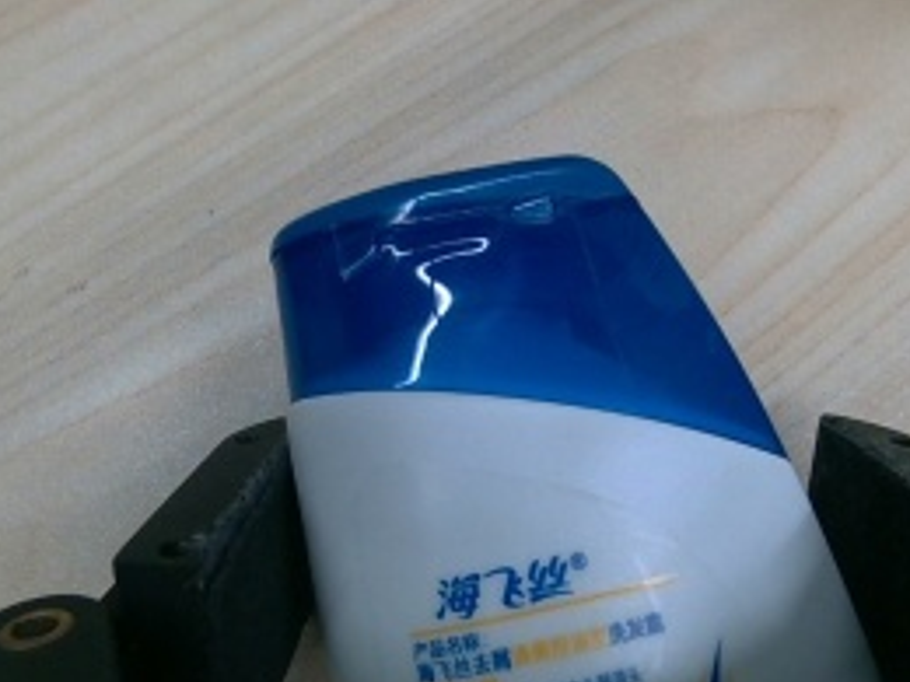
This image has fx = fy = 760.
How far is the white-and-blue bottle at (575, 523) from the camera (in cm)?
7.8
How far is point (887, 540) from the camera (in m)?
0.080
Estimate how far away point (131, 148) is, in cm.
11.6
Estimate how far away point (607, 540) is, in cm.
7.1
